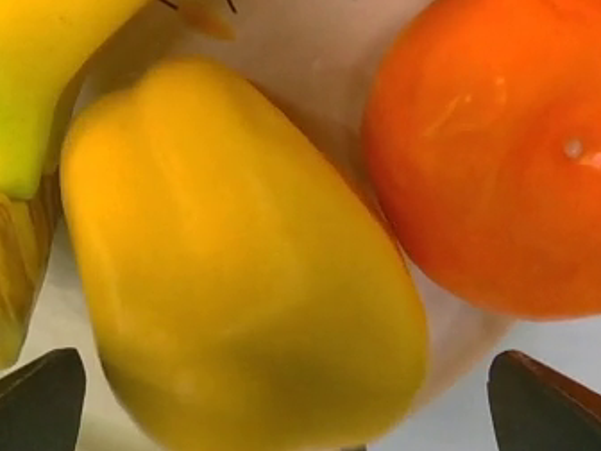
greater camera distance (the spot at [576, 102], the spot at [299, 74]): spot at [299, 74]
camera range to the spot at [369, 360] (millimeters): 135
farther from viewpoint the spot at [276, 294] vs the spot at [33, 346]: spot at [33, 346]
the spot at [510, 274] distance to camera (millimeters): 157
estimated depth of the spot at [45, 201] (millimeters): 150
